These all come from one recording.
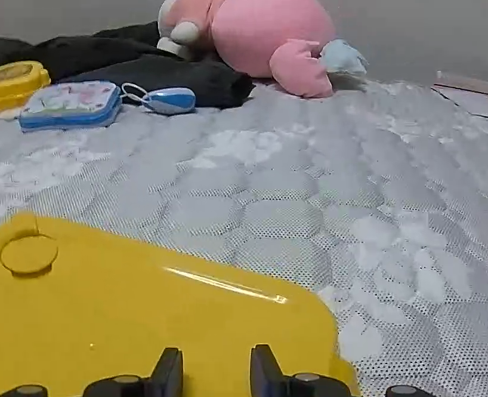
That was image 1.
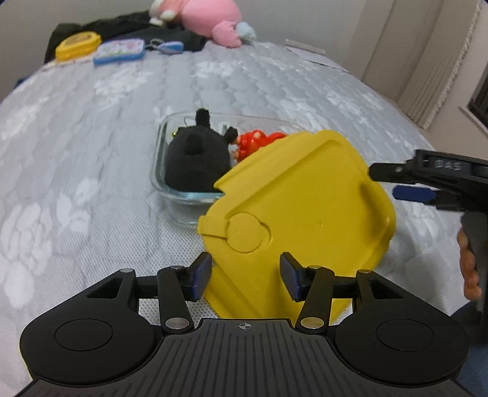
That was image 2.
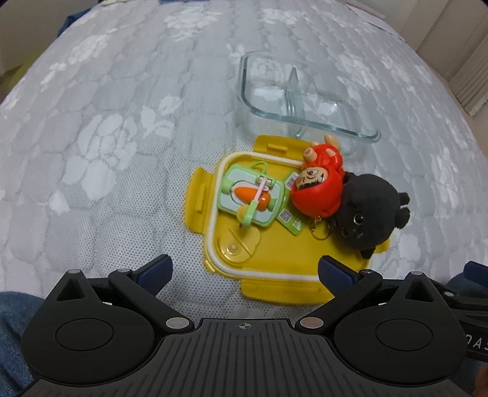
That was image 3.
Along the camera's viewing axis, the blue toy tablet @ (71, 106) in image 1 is 24.7 inches out.
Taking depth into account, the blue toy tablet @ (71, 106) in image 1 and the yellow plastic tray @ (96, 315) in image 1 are 21.1 inches apart.
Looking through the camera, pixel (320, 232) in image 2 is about 7.5 inches away.
